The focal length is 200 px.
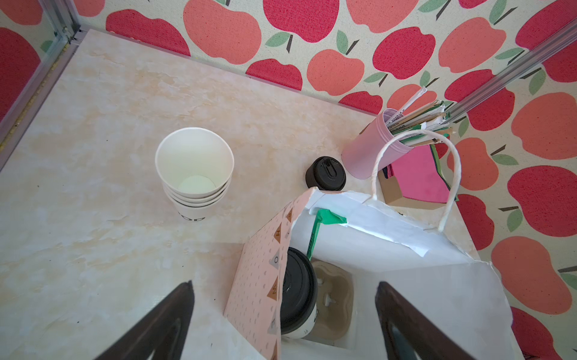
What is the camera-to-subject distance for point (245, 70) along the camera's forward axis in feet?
1.939

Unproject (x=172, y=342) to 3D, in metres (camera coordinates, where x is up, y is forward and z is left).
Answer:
(-0.062, 0.081, 0.045)

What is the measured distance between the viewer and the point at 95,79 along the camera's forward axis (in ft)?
1.328

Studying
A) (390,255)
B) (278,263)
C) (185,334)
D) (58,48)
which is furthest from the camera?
(58,48)

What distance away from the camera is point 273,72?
0.603 meters

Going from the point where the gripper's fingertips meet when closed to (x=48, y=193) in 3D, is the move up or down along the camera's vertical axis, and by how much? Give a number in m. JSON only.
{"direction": "up", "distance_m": 0.027}

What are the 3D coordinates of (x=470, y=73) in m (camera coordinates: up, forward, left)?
(0.321, 0.673, -0.621)

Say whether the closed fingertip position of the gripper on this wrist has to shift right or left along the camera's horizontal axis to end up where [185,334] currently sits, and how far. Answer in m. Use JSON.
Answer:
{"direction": "left", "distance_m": 0.044}

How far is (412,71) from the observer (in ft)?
2.114

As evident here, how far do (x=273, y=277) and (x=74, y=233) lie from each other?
12.84 inches

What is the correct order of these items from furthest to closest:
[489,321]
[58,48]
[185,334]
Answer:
[58,48], [489,321], [185,334]

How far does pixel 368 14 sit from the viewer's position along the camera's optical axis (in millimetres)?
498

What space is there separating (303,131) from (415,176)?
0.350m

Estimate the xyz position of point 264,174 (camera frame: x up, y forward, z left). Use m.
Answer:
(0.004, 0.459, 0.046)

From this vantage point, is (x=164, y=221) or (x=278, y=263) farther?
(x=164, y=221)

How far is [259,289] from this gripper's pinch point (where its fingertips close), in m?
0.098

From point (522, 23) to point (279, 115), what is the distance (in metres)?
0.701

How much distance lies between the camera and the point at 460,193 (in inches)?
29.78

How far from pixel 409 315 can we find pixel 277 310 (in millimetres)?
94

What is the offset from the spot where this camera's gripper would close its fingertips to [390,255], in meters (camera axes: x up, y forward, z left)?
(-0.048, 0.173, -0.140)

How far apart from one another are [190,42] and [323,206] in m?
0.556

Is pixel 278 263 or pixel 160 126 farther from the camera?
pixel 160 126

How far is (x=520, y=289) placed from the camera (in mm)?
589

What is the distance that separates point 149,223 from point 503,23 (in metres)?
0.964

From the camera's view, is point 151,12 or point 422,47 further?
point 422,47

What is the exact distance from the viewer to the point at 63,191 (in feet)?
1.016

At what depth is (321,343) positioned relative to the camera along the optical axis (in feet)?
1.047
